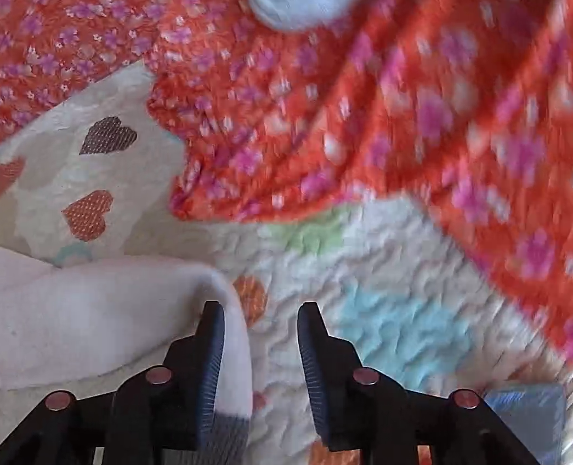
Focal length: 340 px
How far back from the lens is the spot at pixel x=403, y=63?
0.212 m

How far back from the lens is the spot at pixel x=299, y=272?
0.250 m

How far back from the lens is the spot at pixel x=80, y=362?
0.214 m

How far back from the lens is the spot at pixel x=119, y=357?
0.217 m

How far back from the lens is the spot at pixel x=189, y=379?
0.077 m

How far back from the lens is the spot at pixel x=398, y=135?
0.238 m

